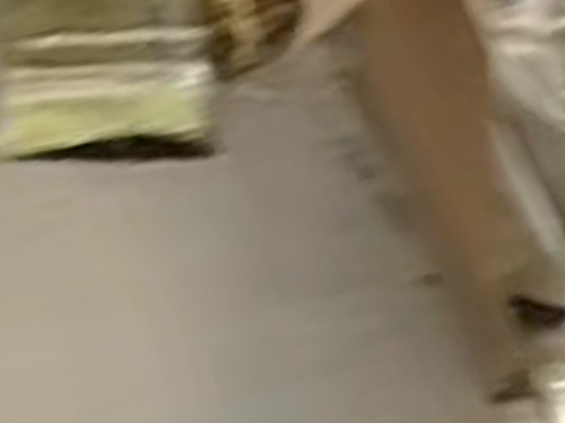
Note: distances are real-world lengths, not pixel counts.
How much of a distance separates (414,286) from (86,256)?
19.0 cm

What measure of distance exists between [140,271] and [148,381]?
0.10 metres

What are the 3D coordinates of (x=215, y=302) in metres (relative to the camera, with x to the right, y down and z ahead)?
(-0.037, 0.050, 0.772)

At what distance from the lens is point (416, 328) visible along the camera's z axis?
75.4 centimetres

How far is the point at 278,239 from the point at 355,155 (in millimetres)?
94

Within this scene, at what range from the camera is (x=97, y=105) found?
89.8 centimetres

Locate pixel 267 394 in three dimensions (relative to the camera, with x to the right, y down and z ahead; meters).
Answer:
(-0.008, 0.092, 0.713)

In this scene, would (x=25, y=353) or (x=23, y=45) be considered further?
(x=23, y=45)

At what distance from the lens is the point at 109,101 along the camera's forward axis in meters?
0.91

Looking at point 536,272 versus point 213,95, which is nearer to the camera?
point 536,272

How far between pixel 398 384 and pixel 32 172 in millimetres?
290

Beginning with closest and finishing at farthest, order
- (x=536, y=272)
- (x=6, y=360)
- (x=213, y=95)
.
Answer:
(x=536, y=272) → (x=6, y=360) → (x=213, y=95)

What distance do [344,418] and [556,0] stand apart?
10.29 inches

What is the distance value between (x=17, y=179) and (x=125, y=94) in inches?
3.92

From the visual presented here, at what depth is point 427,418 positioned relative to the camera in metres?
0.69

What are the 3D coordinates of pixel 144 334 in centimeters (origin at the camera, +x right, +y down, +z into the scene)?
(-7.4, 6.6, 75.2)

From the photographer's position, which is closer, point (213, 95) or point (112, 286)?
point (112, 286)

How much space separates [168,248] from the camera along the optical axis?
817mm

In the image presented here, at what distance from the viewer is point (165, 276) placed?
796mm

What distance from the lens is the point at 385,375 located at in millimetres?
722

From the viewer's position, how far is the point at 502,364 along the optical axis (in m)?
0.70

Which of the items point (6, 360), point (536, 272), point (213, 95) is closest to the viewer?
point (536, 272)

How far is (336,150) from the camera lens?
0.89m
